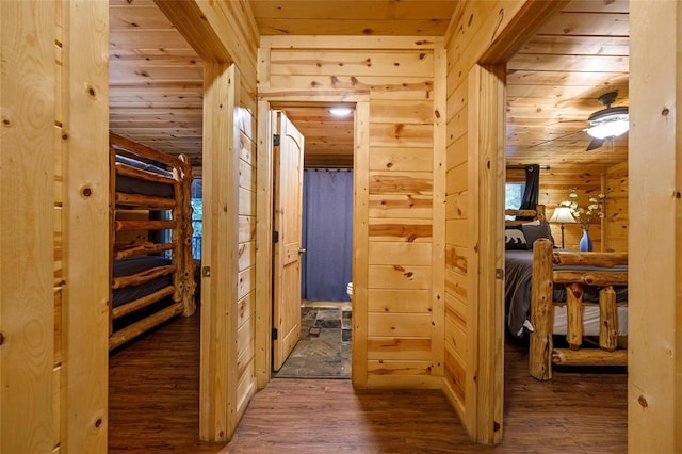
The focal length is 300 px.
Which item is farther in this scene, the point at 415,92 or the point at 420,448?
the point at 415,92

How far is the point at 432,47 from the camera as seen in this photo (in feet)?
6.88

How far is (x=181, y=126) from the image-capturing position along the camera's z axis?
12.8 feet

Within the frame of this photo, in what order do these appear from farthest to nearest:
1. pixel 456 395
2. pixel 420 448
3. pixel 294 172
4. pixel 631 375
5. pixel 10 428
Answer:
pixel 294 172 → pixel 456 395 → pixel 420 448 → pixel 631 375 → pixel 10 428

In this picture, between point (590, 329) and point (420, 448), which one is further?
point (590, 329)

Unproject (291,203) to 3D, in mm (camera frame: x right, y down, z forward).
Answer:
(-450, -218, 2715)

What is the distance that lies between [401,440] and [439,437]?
22 centimetres

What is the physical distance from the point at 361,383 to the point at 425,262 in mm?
955

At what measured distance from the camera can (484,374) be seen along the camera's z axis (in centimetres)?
157

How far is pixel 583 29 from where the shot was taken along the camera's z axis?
2.02 m

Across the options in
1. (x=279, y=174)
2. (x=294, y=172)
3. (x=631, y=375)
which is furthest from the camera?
(x=294, y=172)

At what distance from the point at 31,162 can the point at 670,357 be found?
54.5 inches

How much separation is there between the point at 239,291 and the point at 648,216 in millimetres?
1734

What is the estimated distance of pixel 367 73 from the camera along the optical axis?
83.4 inches

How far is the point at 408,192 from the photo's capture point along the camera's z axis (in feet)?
6.94

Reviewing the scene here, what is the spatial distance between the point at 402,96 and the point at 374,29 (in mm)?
481

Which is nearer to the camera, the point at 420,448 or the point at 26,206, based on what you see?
the point at 26,206

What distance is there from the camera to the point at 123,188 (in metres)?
2.88

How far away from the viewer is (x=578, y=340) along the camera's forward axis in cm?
233

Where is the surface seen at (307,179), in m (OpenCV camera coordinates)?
(-0.52, -0.73, 4.63)

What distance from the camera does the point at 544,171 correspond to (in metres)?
5.13

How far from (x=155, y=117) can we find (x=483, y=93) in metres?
3.74

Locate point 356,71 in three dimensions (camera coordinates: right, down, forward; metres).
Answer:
(0.11, -1.10, 2.12)
